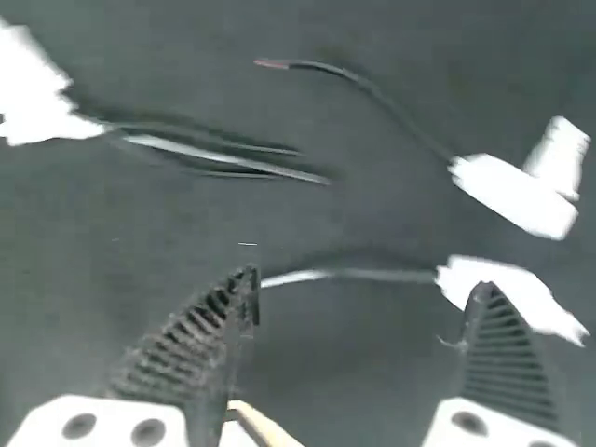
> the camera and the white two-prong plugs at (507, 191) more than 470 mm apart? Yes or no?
no
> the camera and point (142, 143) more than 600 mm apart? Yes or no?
no
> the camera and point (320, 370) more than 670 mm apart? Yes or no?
no
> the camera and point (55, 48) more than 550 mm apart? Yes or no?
no
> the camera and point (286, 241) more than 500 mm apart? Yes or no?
no
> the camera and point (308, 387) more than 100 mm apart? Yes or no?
yes
